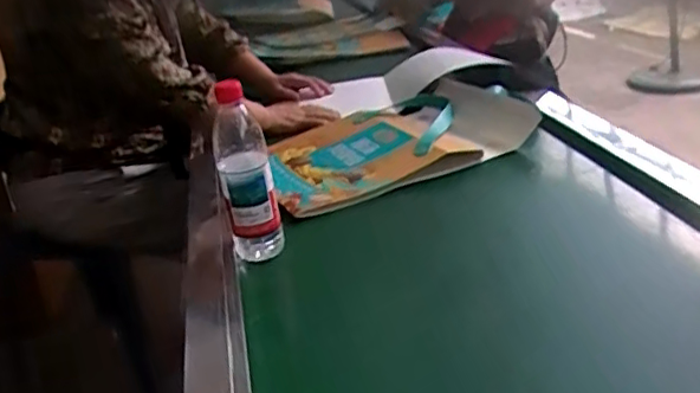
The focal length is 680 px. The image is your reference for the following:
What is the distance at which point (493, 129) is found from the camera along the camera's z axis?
1236 millimetres

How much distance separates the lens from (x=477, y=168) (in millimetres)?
1022

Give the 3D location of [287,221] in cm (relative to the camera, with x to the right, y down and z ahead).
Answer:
(-8.4, 3.4, 92.8)

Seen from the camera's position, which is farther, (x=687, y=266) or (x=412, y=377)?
(x=687, y=266)

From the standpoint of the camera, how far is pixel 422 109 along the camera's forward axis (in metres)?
1.290

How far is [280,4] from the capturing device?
4.581 feet

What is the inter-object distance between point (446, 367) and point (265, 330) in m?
0.220

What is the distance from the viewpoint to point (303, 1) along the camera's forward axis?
1.533 metres

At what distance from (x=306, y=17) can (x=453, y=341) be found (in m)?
1.043

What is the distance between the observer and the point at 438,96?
1.284 metres

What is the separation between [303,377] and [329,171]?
0.316m

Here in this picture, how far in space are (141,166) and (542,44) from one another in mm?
1360

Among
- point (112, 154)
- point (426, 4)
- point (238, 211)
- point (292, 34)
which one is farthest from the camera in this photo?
point (426, 4)

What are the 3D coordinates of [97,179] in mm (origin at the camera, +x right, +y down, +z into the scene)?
(-440, -30, 1194)

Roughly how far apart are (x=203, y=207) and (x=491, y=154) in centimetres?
46.4

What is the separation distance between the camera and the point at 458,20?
2071mm

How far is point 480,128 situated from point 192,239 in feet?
1.808

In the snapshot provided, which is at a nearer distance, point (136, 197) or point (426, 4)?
point (136, 197)

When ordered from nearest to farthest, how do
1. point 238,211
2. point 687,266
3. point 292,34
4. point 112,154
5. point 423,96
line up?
point 238,211 → point 687,266 → point 112,154 → point 423,96 → point 292,34

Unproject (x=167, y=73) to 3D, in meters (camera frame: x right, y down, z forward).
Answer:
(-0.264, -0.177, 0.990)

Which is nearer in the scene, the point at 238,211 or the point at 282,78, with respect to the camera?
the point at 238,211

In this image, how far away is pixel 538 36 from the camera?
203.3 cm

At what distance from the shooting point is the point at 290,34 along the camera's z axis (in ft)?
5.350
